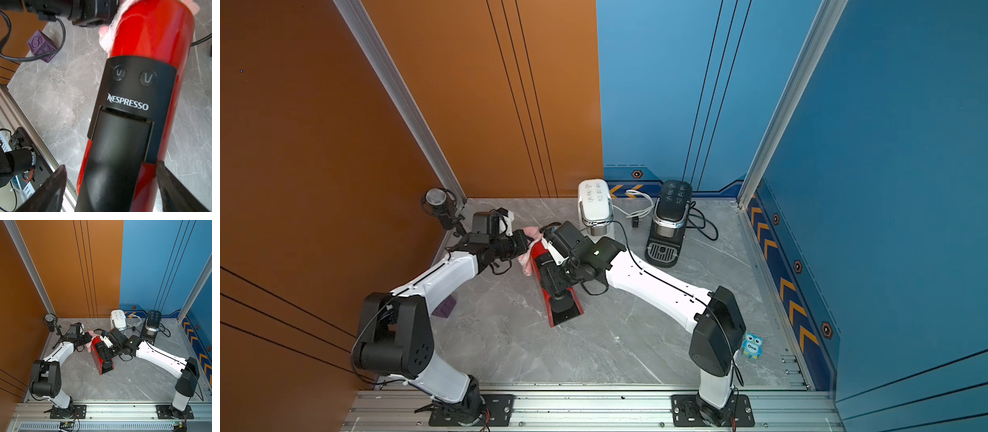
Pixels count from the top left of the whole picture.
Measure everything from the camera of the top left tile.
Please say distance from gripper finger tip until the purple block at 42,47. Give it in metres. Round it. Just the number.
0.39
